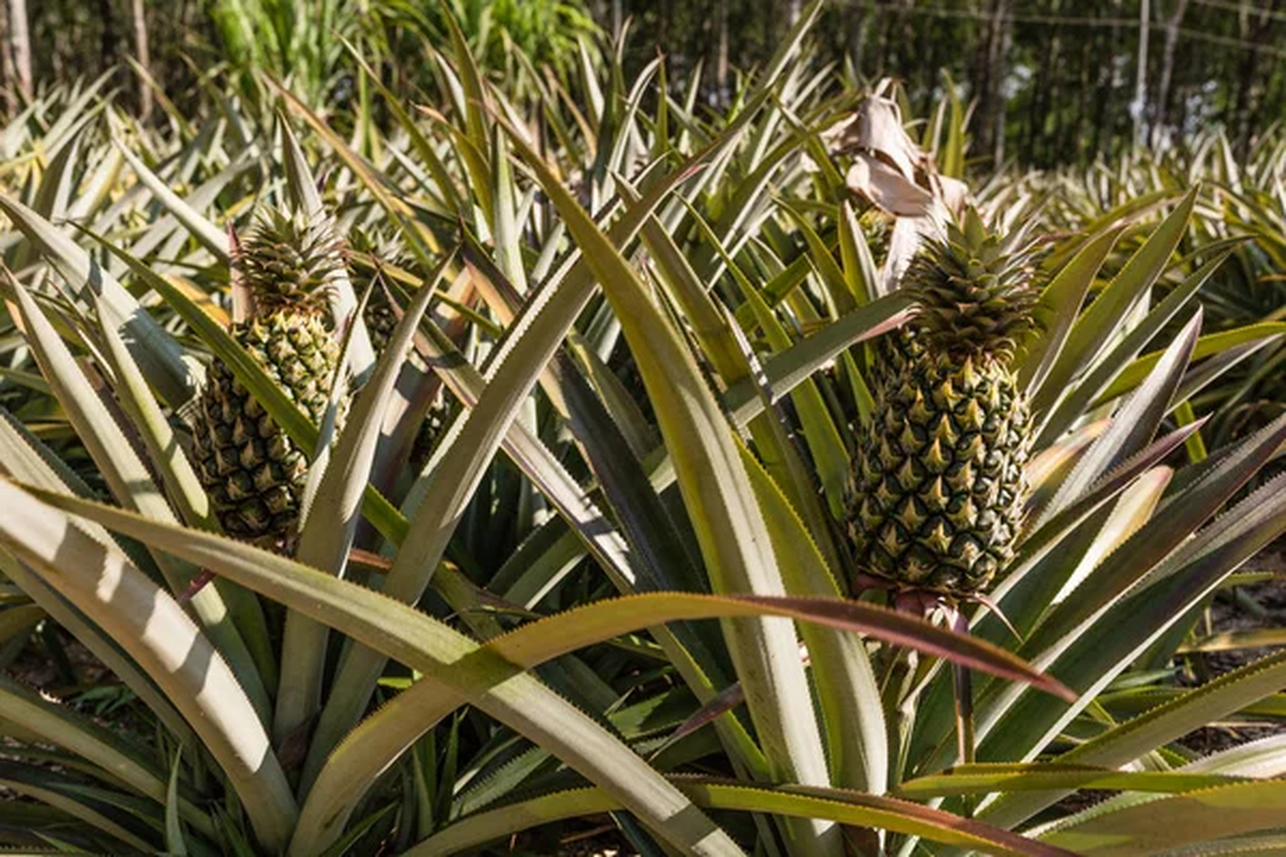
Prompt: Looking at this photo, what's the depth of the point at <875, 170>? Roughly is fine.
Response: Approx. 1.45 m.

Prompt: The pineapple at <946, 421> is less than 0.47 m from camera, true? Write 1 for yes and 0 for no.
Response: 0

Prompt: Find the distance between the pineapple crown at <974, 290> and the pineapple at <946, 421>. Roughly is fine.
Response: Approx. 0.09 m.

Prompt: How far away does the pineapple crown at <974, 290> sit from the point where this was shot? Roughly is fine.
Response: Approx. 1.02 m.

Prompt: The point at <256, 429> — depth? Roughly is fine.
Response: Approx. 1.10 m.

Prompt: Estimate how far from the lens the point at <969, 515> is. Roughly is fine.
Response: Approx. 1.01 m.

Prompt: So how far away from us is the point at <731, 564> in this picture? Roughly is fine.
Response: Approx. 0.89 m.

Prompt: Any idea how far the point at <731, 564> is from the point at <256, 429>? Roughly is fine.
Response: Approx. 0.39 m.

